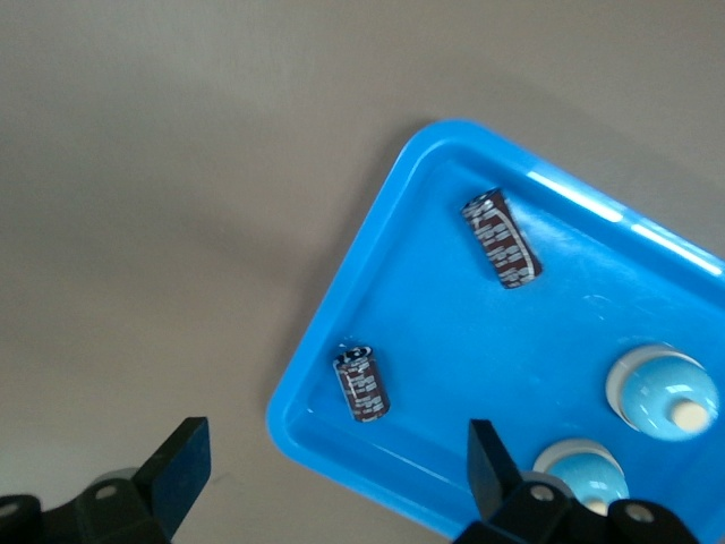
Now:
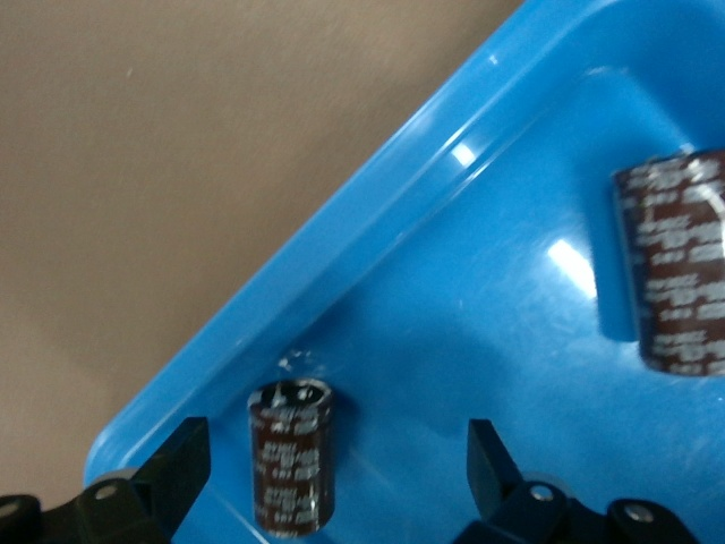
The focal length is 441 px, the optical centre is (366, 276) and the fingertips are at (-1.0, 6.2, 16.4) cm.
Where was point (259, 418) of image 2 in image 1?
[342, 369]
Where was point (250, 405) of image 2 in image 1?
[335, 365]
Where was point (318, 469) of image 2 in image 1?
[375, 384]
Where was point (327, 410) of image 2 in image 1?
[371, 357]
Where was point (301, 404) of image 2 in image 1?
[358, 357]
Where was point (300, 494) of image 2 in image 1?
[372, 397]
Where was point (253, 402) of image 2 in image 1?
[336, 364]
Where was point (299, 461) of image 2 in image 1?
[366, 382]
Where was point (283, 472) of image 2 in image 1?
[361, 389]
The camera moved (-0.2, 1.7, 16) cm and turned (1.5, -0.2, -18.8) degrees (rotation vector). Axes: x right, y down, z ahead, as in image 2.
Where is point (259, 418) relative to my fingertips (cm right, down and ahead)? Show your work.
In image 1: (342, 369)
Lens distortion: small
Corrected for the turn = (342, 369) rotated by (-1.5, 0.2, 18.8) degrees = (313, 368)
Disparity in x = 313 - 259 = 54 px
Pixels from centre = 313 - 366 = -53 px
Depth = (focal length * move right - pixels from centre * move ahead) / disparity = (441 * (-0.2) - (-53) * 16) / 54 = (-88.2 - (-848)) / 54 = 759.8 / 54 = 14.1 cm
Right of the camera = (x - centre x) * depth / focal length = (259 - 366) * 14.1 / 441 = -3.4 cm
Down from the camera = (y - centre y) * depth / focal length = (418 - 276) * 14.1 / 441 = 4.5 cm
From the fingertips = (right, down, depth) - fingertips = (-3.4, 4.5, 14.1) - (-1.0, 6.2, 16.4) = (-2.4, -1.7, -2.3) cm
Between the fingers? no
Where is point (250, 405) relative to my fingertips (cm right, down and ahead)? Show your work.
In image 1: (335, 365)
Lens distortion: small
Corrected for the turn = (335, 365) rotated by (-1.5, 0.2, 18.8) degrees = (307, 362)
Disparity in x = 307 - 250 = 57 px
Pixels from centre = 307 - 366 = -59 px
Depth = (focal length * move right - pixels from centre * move ahead) / disparity = (441 * (-0.2) - (-59) * 16) / 57 = (-88.2 - (-944)) / 57 = 855.8 / 57 = 15.0 cm
Right of the camera = (x - centre x) * depth / focal length = (250 - 366) * 15.0 / 441 = -3.9 cm
Down from the camera = (y - centre y) * depth / focal length = (405 - 276) * 15.0 / 441 = 4.4 cm
From the fingertips = (right, down, depth) - fingertips = (-3.9, 4.4, 15.0) - (-1.0, 6.2, 16.4) = (-2.9, -1.8, -1.4) cm
Between the fingers? no
